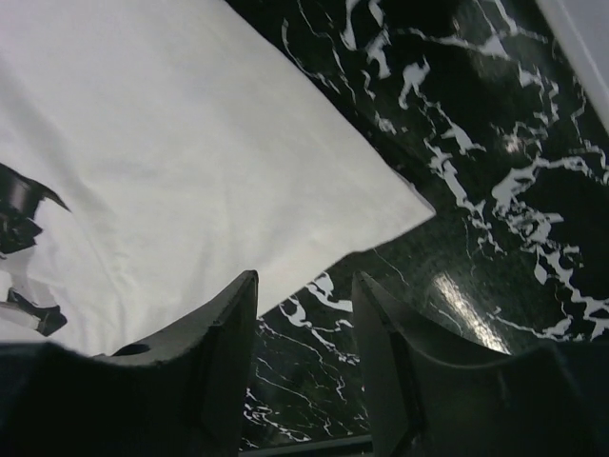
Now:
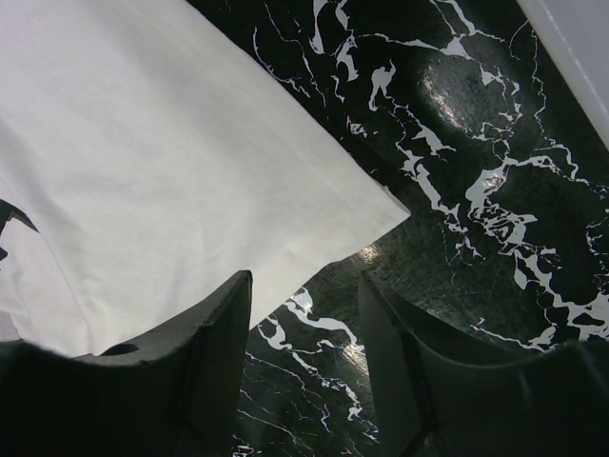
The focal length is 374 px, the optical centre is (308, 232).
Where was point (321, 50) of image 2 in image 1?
[352, 46]
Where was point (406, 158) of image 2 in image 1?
[434, 155]
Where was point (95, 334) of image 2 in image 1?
[126, 305]
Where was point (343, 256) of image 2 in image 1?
[365, 247]
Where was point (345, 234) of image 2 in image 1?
[369, 227]
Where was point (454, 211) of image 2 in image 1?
[479, 208]
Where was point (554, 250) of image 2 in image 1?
[577, 249]
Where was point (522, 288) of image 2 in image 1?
[542, 282]
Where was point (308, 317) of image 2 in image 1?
[328, 299]
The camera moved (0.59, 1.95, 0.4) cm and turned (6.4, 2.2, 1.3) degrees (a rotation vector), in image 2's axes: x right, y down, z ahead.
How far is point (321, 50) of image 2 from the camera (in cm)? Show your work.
In image 1: (352, 46)
Lens distortion: small
Corrected for the turn = (352, 46) rotated by (-6.4, -2.2, -1.3) degrees = (332, 95)
Disparity in y = 95 - 50 = 45 px
Pixels from centre = 95 - 232 = -137 px
Depth = (focal length * move down - pixels from centre * move ahead) / disparity = (374 * 1.95 - (-137) * 0.4) / 45 = (729.3 - (-54.8)) / 45 = 784.1 / 45 = 17.4 cm
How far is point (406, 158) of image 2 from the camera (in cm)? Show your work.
In image 1: (434, 155)
Lens distortion: small
Corrected for the turn = (434, 155) rotated by (-6.4, -2.2, -1.3) degrees = (415, 196)
Disparity in y = 196 - 158 = 38 px
Pixels from centre = 196 - 232 = -36 px
Depth = (focal length * move down - pixels from centre * move ahead) / disparity = (374 * 1.95 - (-36) * 0.4) / 38 = (729.3 - (-14.4)) / 38 = 743.7 / 38 = 19.6 cm
